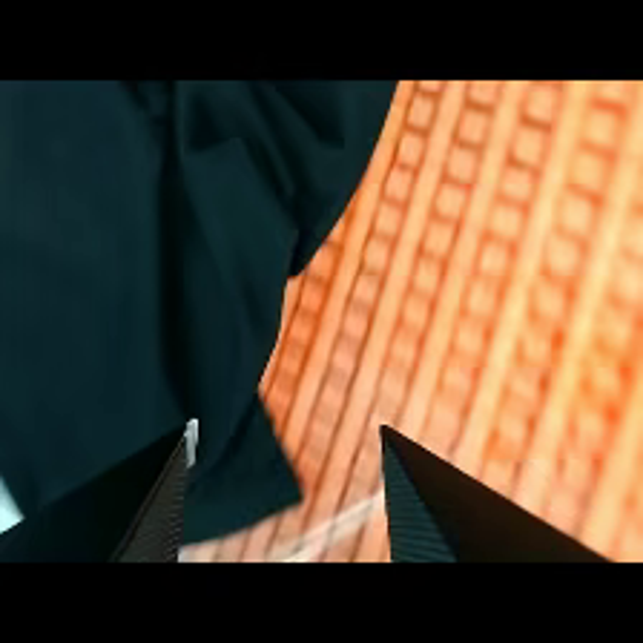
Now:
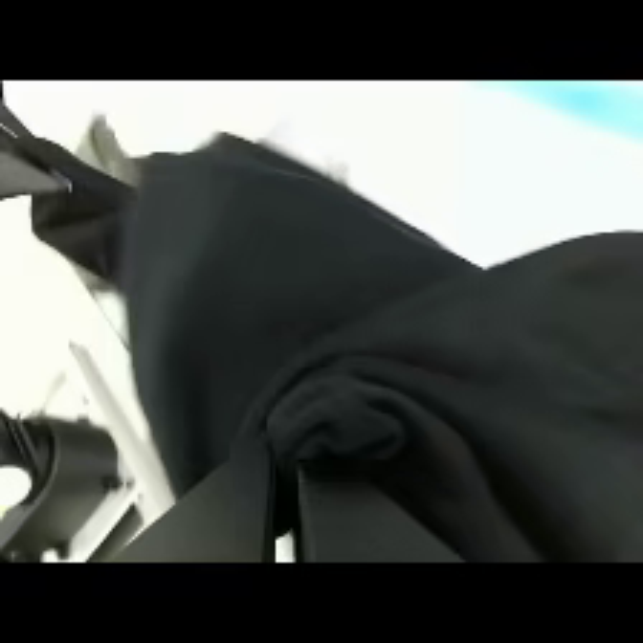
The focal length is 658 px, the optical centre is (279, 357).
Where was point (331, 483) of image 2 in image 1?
on the gripper
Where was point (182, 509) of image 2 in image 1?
on the gripper
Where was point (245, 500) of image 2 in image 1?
on the gripper
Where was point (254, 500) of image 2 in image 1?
on the gripper
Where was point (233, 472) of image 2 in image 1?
on the gripper
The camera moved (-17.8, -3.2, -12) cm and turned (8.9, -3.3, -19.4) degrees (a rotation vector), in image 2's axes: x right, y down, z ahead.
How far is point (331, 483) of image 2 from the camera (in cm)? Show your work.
Same point in image 1: it moves with the camera, so can't triangulate
Depth ≈ 15.1 cm
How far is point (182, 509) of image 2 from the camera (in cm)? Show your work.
Same point in image 1: it moves with the camera, so can't triangulate
Depth ≈ 13.7 cm
